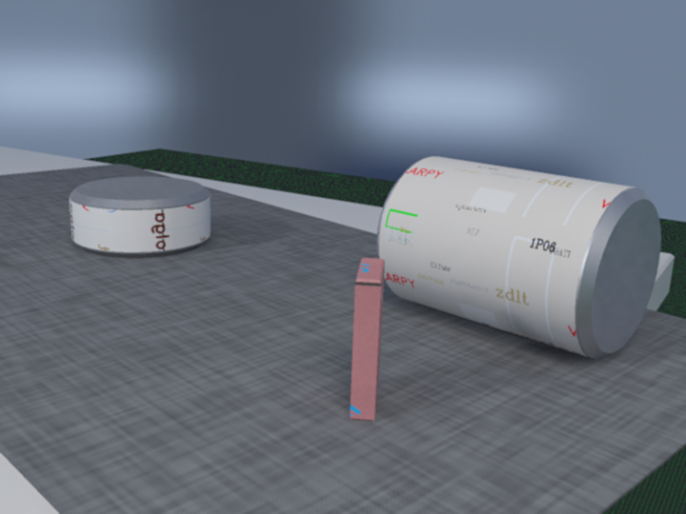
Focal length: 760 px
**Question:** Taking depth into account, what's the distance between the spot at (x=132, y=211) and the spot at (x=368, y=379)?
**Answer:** 0.227 meters

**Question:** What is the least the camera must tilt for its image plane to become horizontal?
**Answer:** 74°

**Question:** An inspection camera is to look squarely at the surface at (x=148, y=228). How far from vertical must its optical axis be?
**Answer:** 90°

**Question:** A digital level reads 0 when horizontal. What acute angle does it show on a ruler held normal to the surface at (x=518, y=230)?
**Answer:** 30°

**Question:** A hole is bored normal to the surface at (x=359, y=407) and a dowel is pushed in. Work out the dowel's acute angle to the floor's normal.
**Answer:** 90°

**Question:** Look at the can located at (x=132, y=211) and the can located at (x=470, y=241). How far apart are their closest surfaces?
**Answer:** 0.141 meters

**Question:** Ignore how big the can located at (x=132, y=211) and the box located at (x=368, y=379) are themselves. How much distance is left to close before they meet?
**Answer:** 0.198 meters

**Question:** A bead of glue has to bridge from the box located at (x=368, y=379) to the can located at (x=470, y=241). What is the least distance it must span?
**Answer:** 0.060 meters

